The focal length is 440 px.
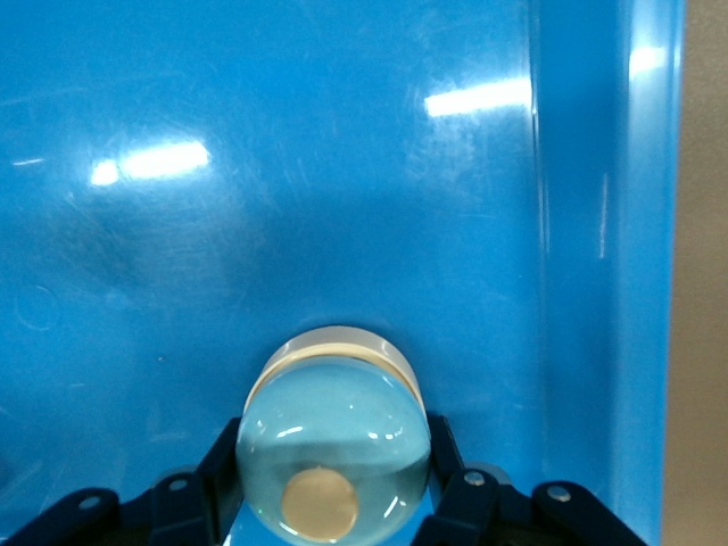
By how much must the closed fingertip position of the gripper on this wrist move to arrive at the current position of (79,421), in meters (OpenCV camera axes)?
(-0.098, -0.004, 0.002)

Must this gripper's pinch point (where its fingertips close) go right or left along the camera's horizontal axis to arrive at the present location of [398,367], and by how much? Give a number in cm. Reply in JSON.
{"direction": "right", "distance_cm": 2.1}

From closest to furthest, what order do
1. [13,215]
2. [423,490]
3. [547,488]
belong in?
[547,488]
[423,490]
[13,215]

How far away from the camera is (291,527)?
0.113 m

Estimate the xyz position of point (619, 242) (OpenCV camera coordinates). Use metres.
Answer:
(0.065, -0.008, 0.113)

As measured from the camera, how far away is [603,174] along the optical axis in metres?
0.113

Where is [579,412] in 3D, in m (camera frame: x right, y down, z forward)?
(0.066, 0.043, 0.136)

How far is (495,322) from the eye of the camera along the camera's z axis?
0.486ft

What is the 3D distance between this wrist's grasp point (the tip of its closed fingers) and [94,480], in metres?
0.099

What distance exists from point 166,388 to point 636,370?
0.153 metres

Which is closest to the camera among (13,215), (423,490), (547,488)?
(547,488)

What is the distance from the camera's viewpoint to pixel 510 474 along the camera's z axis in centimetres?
16.1

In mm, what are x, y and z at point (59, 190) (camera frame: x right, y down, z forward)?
(-102, -28, 144)

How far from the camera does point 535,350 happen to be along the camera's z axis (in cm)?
14.9

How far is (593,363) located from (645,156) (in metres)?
0.059

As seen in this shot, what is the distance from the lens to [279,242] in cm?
14.5

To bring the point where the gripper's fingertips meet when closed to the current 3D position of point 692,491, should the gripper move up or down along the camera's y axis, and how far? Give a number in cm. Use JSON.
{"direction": "down", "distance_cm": 2.2}

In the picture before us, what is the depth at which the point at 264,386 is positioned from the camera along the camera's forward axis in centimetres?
13.0

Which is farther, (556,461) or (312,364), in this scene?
(556,461)

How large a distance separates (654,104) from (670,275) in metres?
0.043

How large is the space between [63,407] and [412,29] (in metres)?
0.180

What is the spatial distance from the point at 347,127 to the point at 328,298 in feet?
0.182

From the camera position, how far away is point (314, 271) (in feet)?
0.481

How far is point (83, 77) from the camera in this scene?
136 mm

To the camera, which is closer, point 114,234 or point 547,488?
point 547,488

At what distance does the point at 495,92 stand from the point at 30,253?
0.162 metres

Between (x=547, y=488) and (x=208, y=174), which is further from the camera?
(x=208, y=174)
